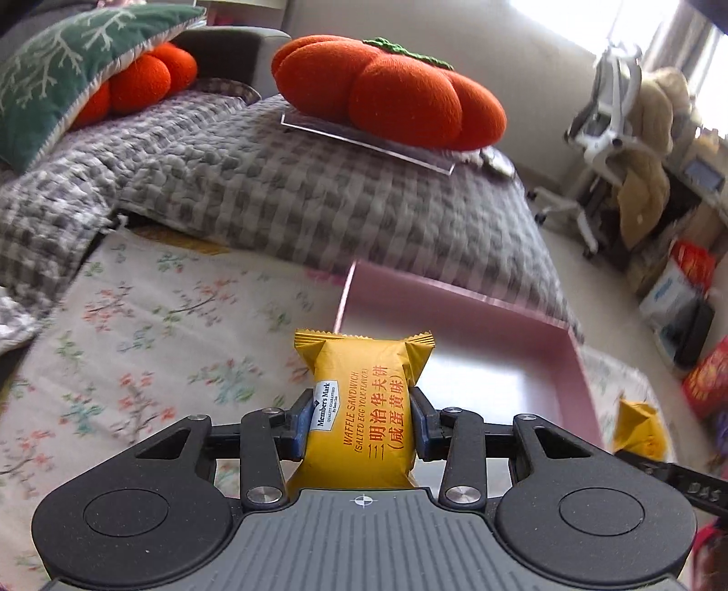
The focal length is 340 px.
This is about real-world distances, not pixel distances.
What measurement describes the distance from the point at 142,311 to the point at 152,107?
0.410m

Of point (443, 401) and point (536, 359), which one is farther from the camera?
point (536, 359)

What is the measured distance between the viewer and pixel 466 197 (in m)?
0.406

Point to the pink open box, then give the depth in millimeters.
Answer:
(523, 328), 334 millimeters

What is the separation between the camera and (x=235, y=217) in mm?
326

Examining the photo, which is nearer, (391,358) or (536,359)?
(391,358)

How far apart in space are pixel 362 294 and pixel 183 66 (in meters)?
0.541

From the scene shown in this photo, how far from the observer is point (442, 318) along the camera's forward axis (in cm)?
33.7

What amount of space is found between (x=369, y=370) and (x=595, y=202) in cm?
202.2

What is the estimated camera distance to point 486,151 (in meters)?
0.553

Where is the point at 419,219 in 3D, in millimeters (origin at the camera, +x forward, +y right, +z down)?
(346, 57, -100)

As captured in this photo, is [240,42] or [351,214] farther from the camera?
[240,42]

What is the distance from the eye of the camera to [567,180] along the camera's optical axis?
189.9 centimetres

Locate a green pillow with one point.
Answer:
[55,73]

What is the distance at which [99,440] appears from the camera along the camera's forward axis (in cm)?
17.4

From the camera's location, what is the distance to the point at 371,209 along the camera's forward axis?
0.338m

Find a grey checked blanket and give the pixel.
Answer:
(296,191)

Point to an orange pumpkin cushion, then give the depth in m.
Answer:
(391, 96), 0.331 m

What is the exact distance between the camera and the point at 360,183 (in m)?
0.351

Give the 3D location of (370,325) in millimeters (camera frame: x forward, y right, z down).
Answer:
(317, 5, 10)

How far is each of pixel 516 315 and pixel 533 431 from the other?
0.268m
